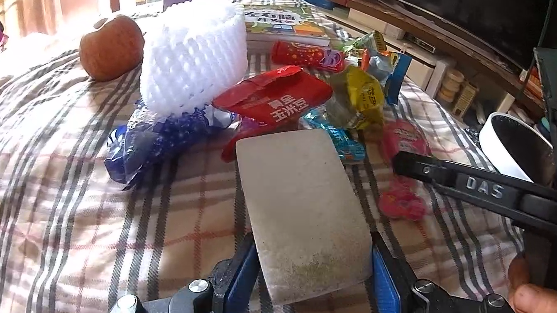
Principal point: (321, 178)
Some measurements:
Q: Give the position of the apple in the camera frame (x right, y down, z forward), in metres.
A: (-0.231, -0.146, 0.204)
